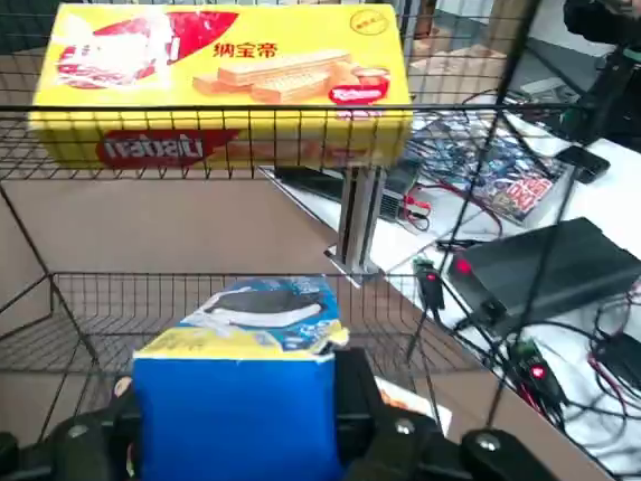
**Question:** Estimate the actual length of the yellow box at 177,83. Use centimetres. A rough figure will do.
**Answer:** Roughly 20 cm at its longest.

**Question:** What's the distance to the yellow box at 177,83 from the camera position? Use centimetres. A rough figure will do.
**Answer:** 23 cm from the camera.

